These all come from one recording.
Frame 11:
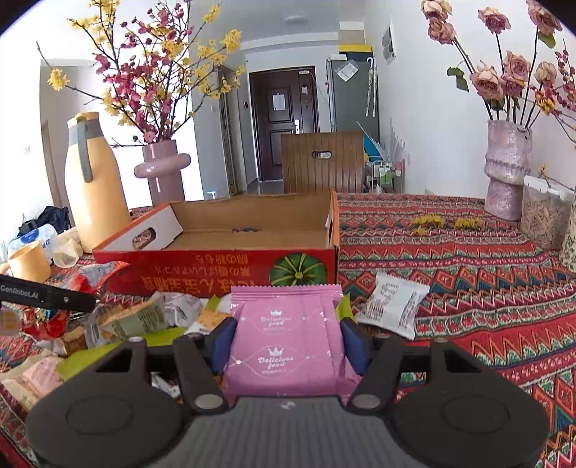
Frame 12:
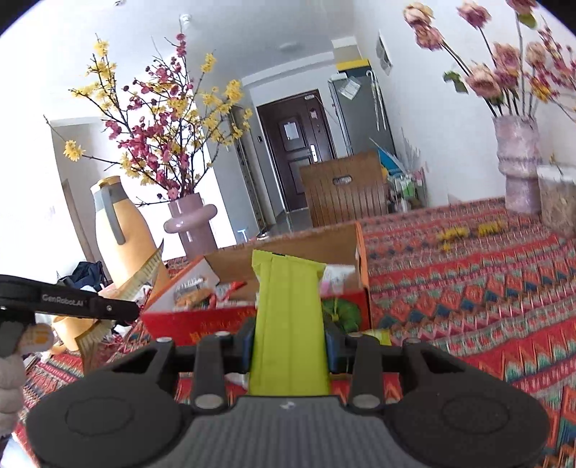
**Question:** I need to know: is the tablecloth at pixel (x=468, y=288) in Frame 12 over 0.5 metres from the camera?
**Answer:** No

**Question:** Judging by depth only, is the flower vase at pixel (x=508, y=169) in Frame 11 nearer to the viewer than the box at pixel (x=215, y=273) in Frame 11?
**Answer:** No

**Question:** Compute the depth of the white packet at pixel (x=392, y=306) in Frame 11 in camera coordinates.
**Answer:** 0.241 metres

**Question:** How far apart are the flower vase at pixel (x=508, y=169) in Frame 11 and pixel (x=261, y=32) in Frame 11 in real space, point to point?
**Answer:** 4.439 metres

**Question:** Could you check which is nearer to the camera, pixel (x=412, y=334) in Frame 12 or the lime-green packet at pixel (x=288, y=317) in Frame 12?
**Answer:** The lime-green packet at pixel (x=288, y=317) in Frame 12

